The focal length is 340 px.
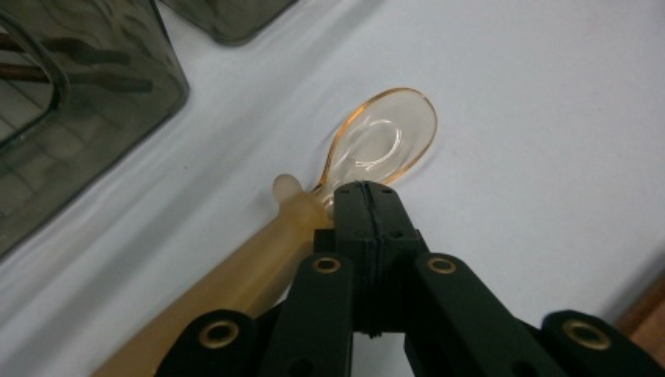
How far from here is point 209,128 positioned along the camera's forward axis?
125mm

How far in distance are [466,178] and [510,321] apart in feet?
0.260

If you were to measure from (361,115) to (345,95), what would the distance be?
2.0 centimetres

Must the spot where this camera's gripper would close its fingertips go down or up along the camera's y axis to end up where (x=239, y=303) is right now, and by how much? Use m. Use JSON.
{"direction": "down", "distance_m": 0.021}

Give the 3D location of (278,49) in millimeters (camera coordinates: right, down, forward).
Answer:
(-23, -58, 142)

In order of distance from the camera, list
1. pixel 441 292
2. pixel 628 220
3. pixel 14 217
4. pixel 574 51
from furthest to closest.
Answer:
pixel 574 51 > pixel 628 220 > pixel 14 217 > pixel 441 292

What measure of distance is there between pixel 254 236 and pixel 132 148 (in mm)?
53

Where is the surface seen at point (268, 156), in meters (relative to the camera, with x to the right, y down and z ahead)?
(-0.023, -0.012, 0.122)

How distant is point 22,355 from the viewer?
0.092 metres

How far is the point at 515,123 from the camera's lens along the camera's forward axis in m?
0.138

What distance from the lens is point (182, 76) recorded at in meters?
0.119

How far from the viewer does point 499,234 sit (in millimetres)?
118

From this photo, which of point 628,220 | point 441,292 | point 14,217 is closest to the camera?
point 441,292

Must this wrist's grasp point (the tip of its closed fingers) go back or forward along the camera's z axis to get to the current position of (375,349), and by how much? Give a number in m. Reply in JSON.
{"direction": "back", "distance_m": 0.019}

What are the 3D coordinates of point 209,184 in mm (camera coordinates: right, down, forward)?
(-42, -1, 116)

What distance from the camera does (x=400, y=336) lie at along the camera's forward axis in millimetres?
98

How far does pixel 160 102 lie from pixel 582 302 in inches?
6.14

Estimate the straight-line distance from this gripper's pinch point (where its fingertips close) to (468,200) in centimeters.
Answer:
4.0

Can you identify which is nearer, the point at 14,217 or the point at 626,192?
the point at 14,217

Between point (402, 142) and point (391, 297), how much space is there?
59 mm

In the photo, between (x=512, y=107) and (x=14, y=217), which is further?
(x=512, y=107)

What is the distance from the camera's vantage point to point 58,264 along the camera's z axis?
0.102 meters

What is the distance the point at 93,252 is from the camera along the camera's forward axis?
104 mm

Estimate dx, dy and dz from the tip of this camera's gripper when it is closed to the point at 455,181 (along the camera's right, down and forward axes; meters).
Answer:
(0.036, -0.010, 0.012)

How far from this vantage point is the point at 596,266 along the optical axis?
0.384ft

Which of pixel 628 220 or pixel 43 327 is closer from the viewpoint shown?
pixel 43 327

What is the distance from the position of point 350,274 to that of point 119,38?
0.277 feet
